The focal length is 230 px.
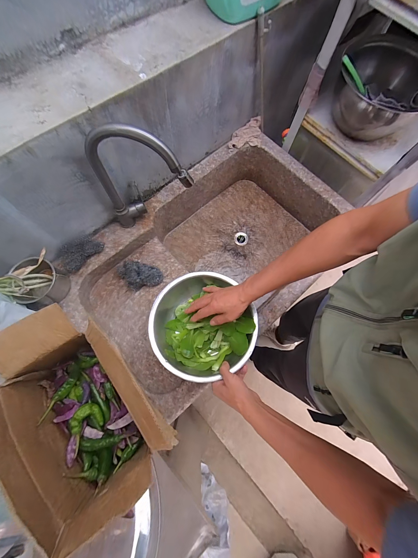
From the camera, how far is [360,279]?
0.362 meters

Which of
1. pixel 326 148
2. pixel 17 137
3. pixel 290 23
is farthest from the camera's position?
pixel 326 148

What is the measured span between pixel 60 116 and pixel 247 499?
61.44 inches

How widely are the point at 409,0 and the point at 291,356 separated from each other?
90.4cm

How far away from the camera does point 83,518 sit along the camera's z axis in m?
0.343

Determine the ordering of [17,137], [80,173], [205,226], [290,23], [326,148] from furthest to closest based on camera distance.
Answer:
1. [205,226]
2. [326,148]
3. [290,23]
4. [80,173]
5. [17,137]

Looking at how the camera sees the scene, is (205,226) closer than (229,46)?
No

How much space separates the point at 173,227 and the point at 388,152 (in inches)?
28.41

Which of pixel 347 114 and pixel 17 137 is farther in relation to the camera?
pixel 347 114

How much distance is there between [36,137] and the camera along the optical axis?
0.404 meters

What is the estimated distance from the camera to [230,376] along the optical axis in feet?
1.630

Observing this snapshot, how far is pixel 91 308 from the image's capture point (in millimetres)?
692

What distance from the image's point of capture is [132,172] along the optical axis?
625mm

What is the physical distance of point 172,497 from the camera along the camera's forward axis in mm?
555

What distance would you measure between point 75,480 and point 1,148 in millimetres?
607

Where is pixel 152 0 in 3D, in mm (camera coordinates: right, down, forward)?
(-119, -593, 473)

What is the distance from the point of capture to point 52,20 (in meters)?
0.397

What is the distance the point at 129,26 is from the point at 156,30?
0.055 metres

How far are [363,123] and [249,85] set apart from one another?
34.0 cm

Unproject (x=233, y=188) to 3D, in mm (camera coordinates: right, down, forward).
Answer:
(106, -385, 962)

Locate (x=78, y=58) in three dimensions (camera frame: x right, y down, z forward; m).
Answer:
(-0.258, -0.438, 0.445)

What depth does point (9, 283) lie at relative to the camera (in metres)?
0.556
